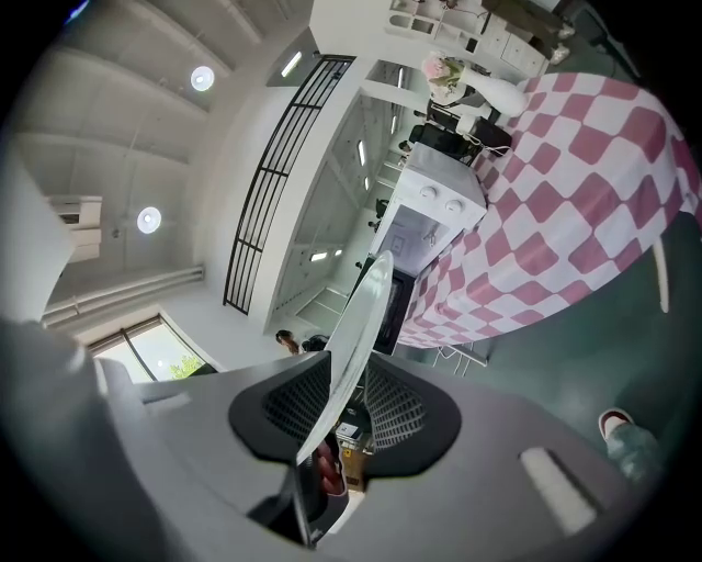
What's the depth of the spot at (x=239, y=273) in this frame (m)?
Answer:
3.12
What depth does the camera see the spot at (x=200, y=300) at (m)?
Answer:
2.98
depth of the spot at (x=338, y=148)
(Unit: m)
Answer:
2.56
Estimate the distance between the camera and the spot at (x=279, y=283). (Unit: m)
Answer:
3.08
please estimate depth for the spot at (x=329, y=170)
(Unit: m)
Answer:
2.76
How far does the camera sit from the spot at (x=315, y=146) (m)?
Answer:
2.20
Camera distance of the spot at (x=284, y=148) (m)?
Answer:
2.43
